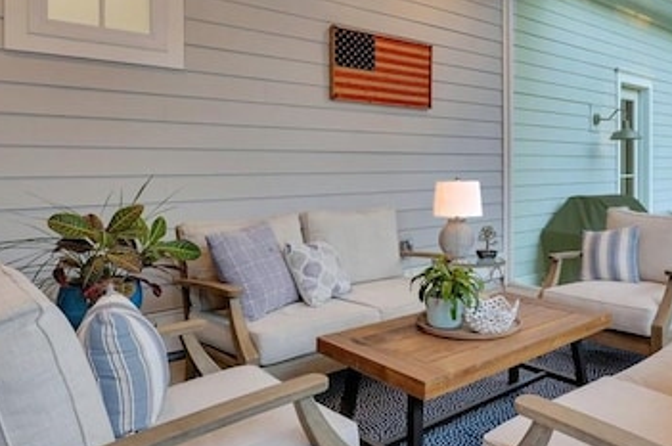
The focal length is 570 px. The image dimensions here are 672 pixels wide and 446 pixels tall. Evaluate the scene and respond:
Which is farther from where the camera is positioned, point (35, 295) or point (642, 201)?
point (642, 201)

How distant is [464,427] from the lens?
2689 mm

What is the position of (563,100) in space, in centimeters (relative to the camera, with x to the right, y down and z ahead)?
(246, -132, 577)

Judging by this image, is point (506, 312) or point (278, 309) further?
point (278, 309)

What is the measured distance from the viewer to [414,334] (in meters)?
2.59

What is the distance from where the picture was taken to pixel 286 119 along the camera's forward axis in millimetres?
4150

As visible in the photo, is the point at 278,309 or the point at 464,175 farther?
the point at 464,175

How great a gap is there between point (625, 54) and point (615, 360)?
4.24 metres

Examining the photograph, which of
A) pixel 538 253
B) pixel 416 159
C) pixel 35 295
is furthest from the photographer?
pixel 538 253

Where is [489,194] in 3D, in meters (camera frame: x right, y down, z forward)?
(1.49, -0.28, 5.35)

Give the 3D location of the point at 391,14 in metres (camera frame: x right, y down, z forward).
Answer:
(0.47, -1.72, 4.55)

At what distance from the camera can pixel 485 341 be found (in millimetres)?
2420

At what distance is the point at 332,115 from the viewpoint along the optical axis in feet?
14.3

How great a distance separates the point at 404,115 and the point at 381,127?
267mm

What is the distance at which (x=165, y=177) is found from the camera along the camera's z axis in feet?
12.3

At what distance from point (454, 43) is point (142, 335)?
13.4 ft

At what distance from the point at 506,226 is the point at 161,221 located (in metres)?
3.41

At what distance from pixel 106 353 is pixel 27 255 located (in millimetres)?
2000

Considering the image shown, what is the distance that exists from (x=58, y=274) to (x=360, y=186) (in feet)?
7.20

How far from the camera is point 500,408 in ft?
9.36

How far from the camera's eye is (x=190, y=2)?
370cm

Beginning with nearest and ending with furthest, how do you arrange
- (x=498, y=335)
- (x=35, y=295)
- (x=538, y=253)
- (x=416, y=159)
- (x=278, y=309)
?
(x=35, y=295) → (x=498, y=335) → (x=278, y=309) → (x=416, y=159) → (x=538, y=253)

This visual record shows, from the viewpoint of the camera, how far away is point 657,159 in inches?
255
